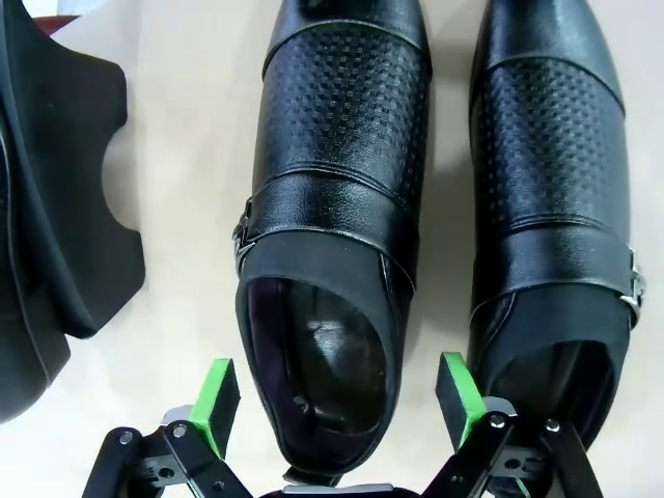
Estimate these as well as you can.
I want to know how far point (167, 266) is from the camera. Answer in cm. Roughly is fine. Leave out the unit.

26

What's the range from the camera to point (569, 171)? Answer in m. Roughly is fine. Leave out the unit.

0.12

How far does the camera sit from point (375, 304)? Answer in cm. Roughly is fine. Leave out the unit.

12

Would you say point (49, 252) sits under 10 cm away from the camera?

No

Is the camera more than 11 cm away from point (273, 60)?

Yes

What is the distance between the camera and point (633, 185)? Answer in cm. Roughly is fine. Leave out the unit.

16

